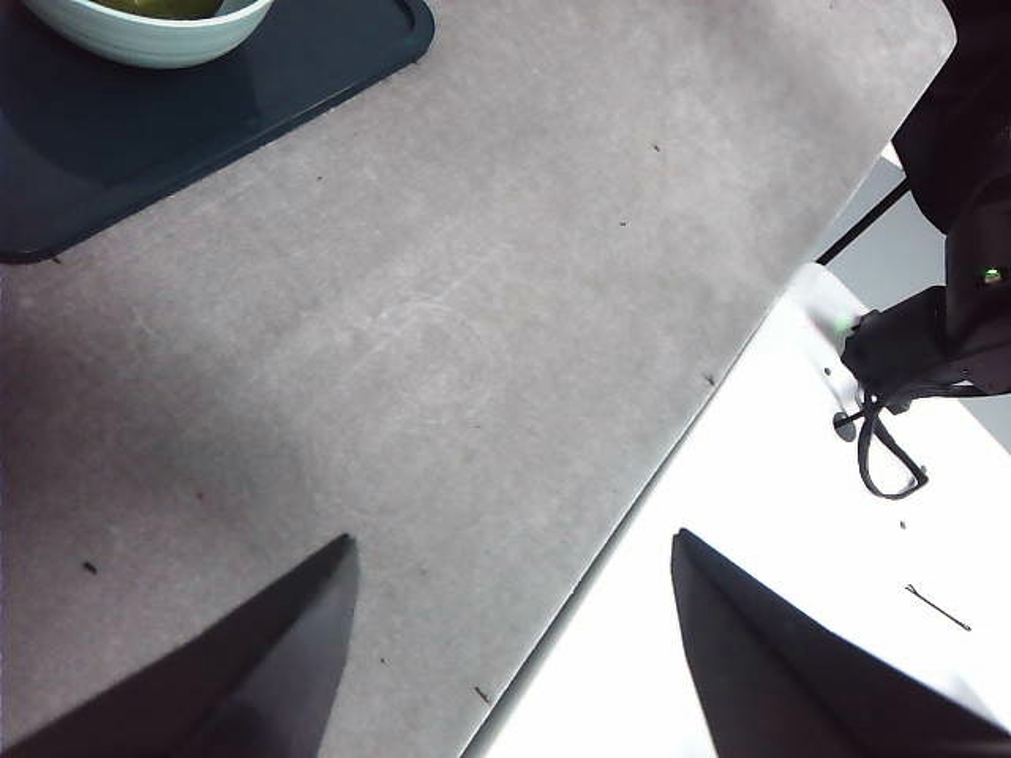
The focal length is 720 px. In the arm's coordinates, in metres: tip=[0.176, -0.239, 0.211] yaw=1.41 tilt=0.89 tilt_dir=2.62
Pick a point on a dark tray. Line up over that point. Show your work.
Dark tray: at (188, 120)
Going straight down, the gripper lands at: (323, 655)
Error right in the picture ≈ -0.089 m
Error up in the picture ≈ 0.225 m
Picture right, in the arm's axes = (cos(yaw), sin(yaw)) = (cos(1.41), sin(1.41)) = (0.160, 0.987)
Picture up, in the arm's axes = (-sin(yaw), cos(yaw)) = (-0.987, 0.160)
Move = error right × picture right + error up × picture up = -0.089 × (0.160, 0.987) + 0.225 × (-0.987, 0.160) = (-0.236, -0.052) m
Goal = tip + move = (0.176, -0.239) + (-0.236, -0.052) = (-0.060, -0.291) m
Length of the move = √((-0.236)² + (-0.052)²) = 0.242 m
Lined up before the move (within 0.02 m)? 0.242 ≥ 0.02, so no
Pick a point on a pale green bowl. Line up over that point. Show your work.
Pale green bowl: at (149, 30)
Going straight down, the gripper lands at: (323, 655)
Error right in the picture ≈ -0.103 m
Error up in the picture ≈ 0.219 m
Picture right, in the arm's axes = (cos(yaw), sin(yaw)) = (cos(1.41), sin(1.41)) = (0.160, 0.987)
Picture up, in the arm's axes = (-sin(yaw), cos(yaw)) = (-0.987, 0.160)
Move = error right × picture right + error up × picture up = -0.103 × (0.160, 0.987) + 0.219 × (-0.987, 0.160) = (-0.233, -0.067) m
Goal = tip + move = (0.176, -0.239) + (-0.233, -0.067) = (-0.057, -0.306) m
Length of the move = √((-0.233)² + (-0.067)²) = 0.242 m
Lined up before the move (within 0.02 m)? 0.242 ≥ 0.02, so no
